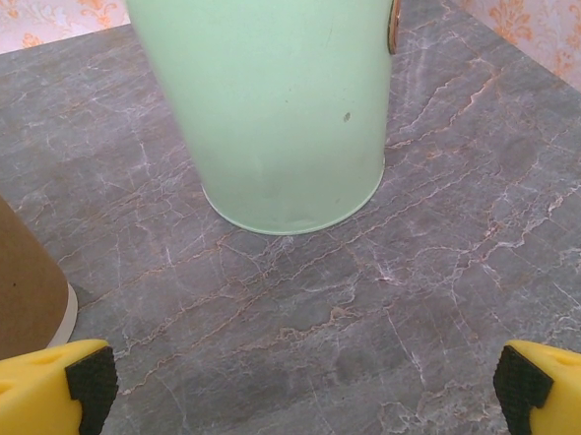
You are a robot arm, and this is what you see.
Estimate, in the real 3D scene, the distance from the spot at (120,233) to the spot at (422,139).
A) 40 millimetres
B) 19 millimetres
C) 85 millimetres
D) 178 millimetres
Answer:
D
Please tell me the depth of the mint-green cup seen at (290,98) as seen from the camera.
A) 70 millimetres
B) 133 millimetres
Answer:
B
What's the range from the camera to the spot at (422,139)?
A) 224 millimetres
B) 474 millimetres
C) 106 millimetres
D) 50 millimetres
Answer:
A
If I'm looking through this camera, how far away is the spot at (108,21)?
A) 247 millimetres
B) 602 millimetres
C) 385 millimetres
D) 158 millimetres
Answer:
C
